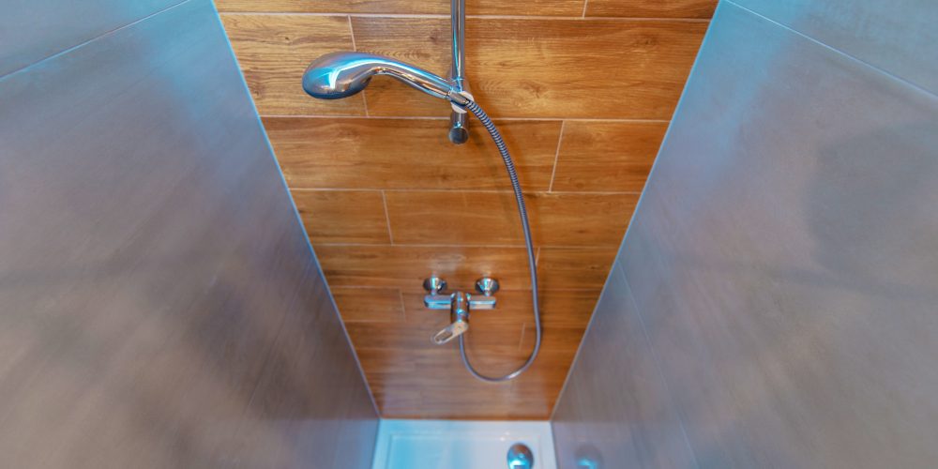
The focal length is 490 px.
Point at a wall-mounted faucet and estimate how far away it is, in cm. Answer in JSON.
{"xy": [458, 305], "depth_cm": 135.3}
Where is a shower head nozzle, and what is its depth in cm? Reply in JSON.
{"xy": [361, 73], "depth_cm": 81.2}
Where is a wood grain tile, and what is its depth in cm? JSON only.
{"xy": [523, 62], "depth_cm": 96.3}
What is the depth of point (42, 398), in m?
0.57
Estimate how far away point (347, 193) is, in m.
1.17
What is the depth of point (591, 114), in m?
1.03
